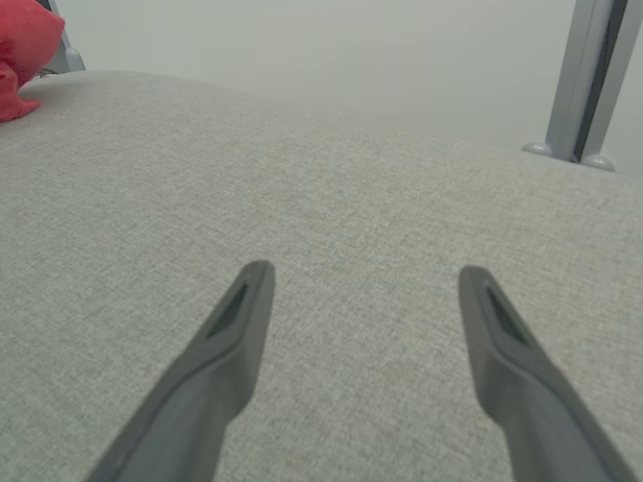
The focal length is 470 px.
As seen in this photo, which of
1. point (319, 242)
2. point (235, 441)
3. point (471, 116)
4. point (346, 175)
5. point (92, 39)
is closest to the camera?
point (235, 441)

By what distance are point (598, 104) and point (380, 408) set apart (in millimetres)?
493

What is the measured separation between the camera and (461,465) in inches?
5.02

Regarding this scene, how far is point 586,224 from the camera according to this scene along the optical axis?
0.721 ft

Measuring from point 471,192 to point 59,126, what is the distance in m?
0.301

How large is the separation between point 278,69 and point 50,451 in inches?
26.57

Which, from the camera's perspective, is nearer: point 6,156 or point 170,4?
point 6,156

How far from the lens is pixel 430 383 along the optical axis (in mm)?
150

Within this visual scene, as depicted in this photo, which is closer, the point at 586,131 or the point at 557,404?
the point at 557,404

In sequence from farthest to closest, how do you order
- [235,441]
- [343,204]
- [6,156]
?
[6,156]
[343,204]
[235,441]

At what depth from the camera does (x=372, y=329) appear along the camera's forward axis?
0.171 metres

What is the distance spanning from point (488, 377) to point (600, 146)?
20.97 inches

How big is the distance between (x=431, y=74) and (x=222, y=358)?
0.575 metres

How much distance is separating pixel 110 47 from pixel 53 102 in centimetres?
63.7

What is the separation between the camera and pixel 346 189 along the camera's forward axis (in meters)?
0.257

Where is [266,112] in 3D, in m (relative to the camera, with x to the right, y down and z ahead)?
(-0.043, -0.102, 0.379)

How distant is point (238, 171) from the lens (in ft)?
0.925

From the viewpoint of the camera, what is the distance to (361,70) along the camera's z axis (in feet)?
2.118

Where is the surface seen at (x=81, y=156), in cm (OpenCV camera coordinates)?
(-15.2, -5.4, 31.5)

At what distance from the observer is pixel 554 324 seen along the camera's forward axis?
16.5 cm

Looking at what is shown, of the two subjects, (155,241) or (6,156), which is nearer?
(155,241)

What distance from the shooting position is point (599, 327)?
16.2 cm

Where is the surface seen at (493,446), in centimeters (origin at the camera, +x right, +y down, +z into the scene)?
(5.0, 6.0, 13.0)
